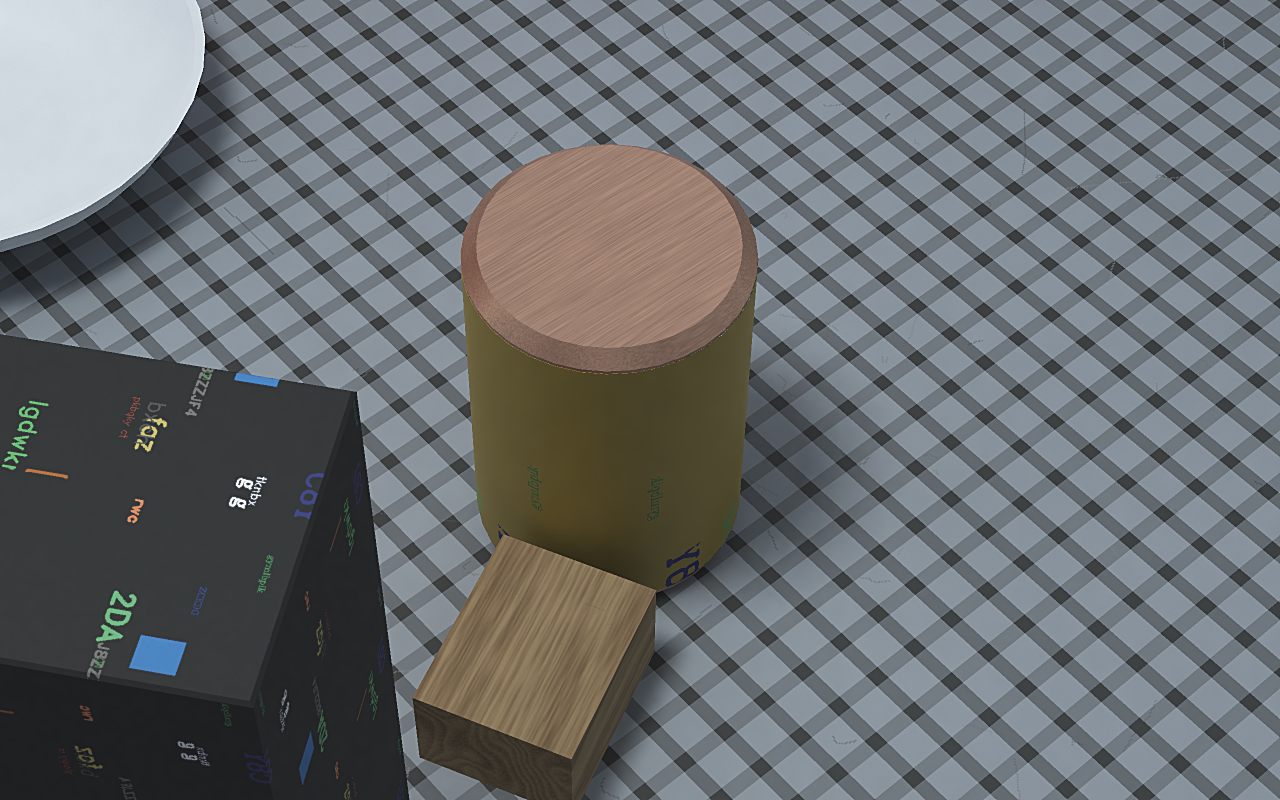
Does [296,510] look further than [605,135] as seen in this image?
No

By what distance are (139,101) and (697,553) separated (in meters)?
0.242

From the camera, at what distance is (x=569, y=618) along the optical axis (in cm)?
64.4

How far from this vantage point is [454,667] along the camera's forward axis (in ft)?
2.081

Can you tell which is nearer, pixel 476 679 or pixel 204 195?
pixel 476 679

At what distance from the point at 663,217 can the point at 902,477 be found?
0.131m

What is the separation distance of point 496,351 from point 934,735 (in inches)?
6.26

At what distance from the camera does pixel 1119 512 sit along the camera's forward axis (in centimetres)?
70.3

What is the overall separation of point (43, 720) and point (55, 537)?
0.108 feet

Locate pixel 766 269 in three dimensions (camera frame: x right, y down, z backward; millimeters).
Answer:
(38, -40, -756)

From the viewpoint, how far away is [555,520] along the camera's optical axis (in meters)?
0.652

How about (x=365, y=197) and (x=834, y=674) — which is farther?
(x=365, y=197)

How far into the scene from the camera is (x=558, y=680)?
0.632 m

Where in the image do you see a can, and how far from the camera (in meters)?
(610,358), 0.597 meters

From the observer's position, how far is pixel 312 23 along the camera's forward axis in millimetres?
817

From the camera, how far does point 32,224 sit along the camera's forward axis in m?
0.715

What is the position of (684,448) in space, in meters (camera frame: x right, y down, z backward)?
(0.011, 0.012, -0.632)

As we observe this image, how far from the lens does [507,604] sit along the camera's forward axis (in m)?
0.646
